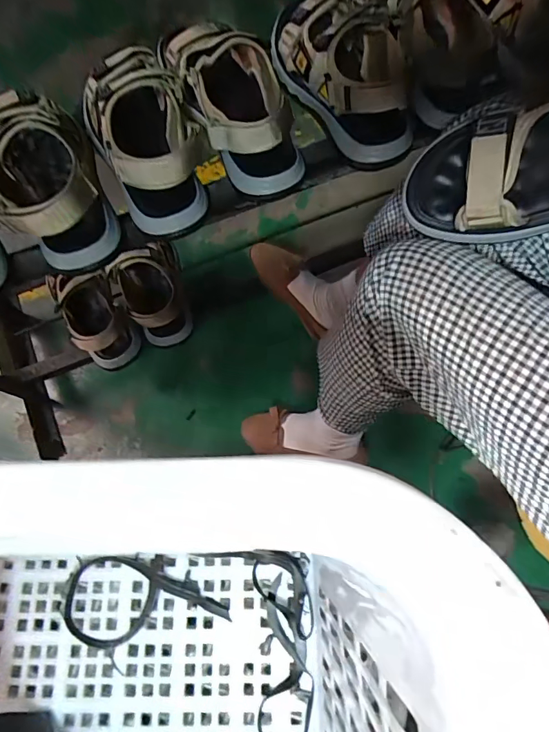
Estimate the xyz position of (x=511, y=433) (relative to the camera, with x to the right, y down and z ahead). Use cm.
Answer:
(18.7, 5.3, 34.2)

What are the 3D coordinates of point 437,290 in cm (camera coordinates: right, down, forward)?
(14.1, -6.5, 37.5)

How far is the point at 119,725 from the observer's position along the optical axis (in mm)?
462

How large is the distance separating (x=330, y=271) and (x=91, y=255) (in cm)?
48.9

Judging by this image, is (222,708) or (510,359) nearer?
(510,359)

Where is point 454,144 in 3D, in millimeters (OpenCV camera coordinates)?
(162, -199, 391)

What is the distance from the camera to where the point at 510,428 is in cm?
34.1

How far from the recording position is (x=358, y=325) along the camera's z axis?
1.501 ft

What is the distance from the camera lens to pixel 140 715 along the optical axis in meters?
0.465

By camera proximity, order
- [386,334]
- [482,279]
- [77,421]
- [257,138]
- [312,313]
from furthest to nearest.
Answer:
[77,421], [312,313], [257,138], [386,334], [482,279]

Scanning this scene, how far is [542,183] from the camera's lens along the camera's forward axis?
1.208 ft

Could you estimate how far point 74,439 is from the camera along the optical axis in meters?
0.859

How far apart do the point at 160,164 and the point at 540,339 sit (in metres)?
0.384

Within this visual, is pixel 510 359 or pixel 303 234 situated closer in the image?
pixel 510 359

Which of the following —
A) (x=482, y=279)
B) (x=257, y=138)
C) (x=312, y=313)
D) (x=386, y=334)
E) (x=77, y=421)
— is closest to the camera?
(x=482, y=279)

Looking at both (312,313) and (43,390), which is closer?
(312,313)

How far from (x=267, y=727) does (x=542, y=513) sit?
36.1 centimetres

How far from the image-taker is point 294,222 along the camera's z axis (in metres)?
1.005

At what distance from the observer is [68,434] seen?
860 mm

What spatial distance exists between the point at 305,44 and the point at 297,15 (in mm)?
51

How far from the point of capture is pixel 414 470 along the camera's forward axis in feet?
2.672

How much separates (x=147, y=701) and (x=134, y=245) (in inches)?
20.17

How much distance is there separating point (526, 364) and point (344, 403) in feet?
0.794
